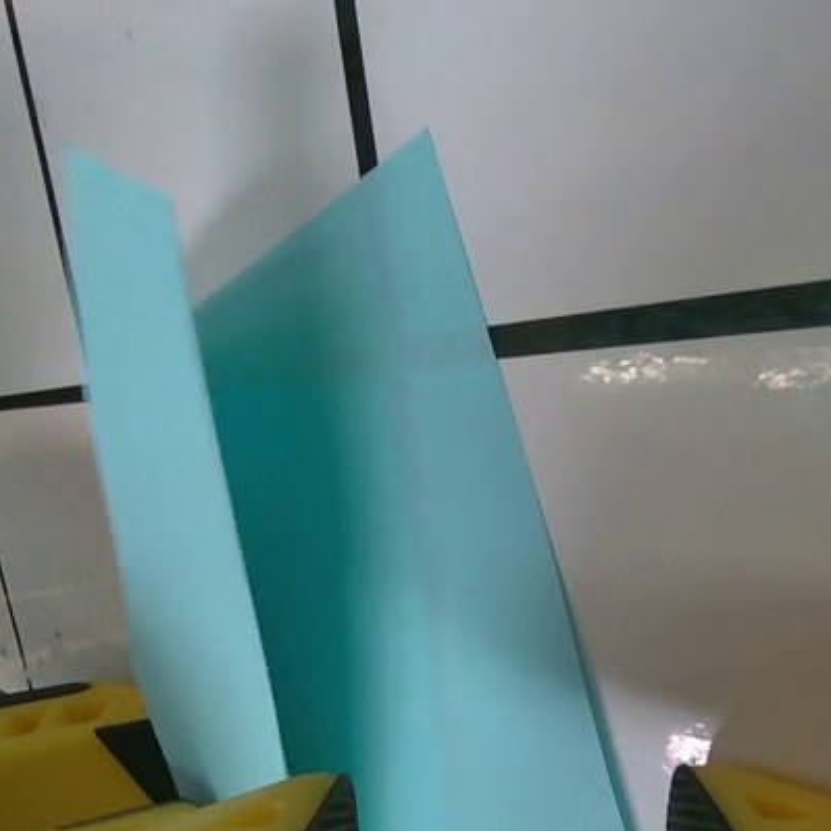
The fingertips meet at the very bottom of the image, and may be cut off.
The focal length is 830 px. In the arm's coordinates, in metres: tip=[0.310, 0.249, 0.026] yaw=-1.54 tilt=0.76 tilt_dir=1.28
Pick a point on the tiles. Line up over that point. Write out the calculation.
Tiles: pixel (746, 532)
Where the gripper would land: (595, 756)
Offset right in the image ~ 0.019 m
Offset up in the image ~ 0.032 m
Image right, in the arm's axes = (cos(yaw), sin(yaw)) = (cos(-1.54), sin(-1.54)) = (0.031, -1.000)
Image up, in the arm's axes = (-sin(yaw), cos(yaw)) = (1.000, 0.031)
Move = offset right * image right + offset up * image up = 0.019 * (0.031, -1.000) + 0.032 * (1.000, 0.031) = (0.033, -0.018) m
Target = tip + move = (0.310, 0.249) + (0.033, -0.018) = (0.343, 0.231) m
Length of the move = sqrt(0.033**2 + (-0.018)**2) = 0.038 m
Lined up already (within 0.02 m)? 0.038 >= 0.02, so no
